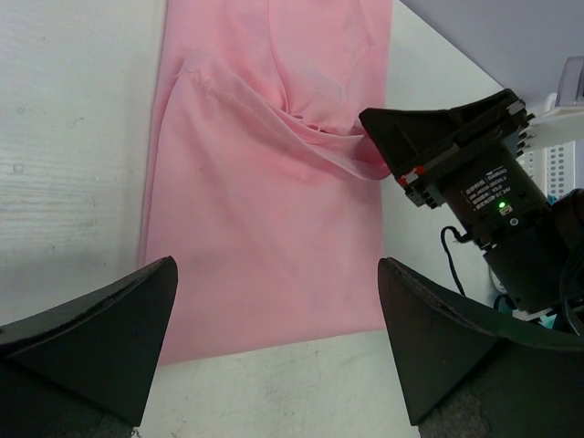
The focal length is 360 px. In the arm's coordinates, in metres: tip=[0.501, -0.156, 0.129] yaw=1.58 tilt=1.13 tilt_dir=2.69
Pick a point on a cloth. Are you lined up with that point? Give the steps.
Cloth: at (262, 203)
Going straight down, the gripper lands at: (167, 255)
Error right in the image ≈ 0.074 m
Error up in the image ≈ 0.039 m
Image right, in the arm's axes = (cos(yaw), sin(yaw)) = (cos(1.58), sin(1.58)) = (-0.009, 1.000)
Image up, in the arm's axes = (-sin(yaw), cos(yaw)) = (-1.000, -0.009)
Move = error right · image right + error up · image up = 0.074 · (-0.009, 1.000) + 0.039 · (-1.000, -0.009) = (-0.040, 0.074) m
New position = tip + move = (0.501, -0.156) + (-0.040, 0.074) = (0.461, -0.082) m
Length of the move = √((-0.040)² + 0.074²) = 0.084 m
Lined up (within 0.02 m)? 0.084 ≥ 0.02, so no
